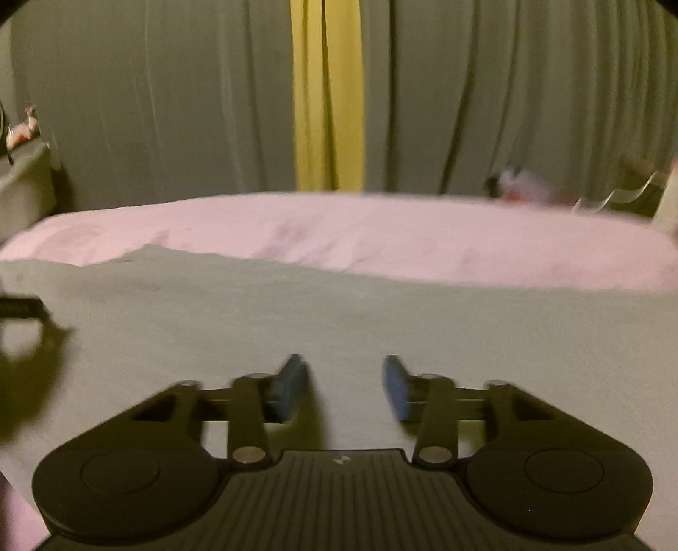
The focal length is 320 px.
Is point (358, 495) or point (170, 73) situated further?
point (170, 73)

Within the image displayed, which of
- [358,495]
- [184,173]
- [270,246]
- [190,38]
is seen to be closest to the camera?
[358,495]

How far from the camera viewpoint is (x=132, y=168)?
1.058 meters

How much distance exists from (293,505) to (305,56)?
3.664ft

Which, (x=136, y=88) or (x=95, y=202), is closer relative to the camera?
(x=136, y=88)

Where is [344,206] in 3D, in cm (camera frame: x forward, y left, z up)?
(35.2, -0.1, 9.3)

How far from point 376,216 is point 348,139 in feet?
2.610

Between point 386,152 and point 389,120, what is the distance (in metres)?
0.116

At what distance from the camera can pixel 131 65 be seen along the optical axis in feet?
2.562

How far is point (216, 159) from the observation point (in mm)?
1044

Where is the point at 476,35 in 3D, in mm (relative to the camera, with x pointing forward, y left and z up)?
(736, -445, 850)

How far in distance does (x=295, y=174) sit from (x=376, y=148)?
301mm

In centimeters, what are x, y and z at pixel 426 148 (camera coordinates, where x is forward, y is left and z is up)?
(100.9, -29.1, 49.4)

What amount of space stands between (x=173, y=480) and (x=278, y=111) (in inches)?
43.74

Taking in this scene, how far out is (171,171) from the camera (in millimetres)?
1071

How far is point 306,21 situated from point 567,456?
114.5 centimetres

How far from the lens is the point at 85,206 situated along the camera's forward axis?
1.161m

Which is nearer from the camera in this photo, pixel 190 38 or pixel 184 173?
pixel 190 38

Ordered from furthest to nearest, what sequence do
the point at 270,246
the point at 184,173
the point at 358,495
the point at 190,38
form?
1. the point at 184,173
2. the point at 190,38
3. the point at 270,246
4. the point at 358,495

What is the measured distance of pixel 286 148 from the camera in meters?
1.017

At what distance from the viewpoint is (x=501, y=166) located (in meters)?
1.045

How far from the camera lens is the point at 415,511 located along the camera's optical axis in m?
0.042

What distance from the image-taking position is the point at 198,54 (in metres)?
0.793
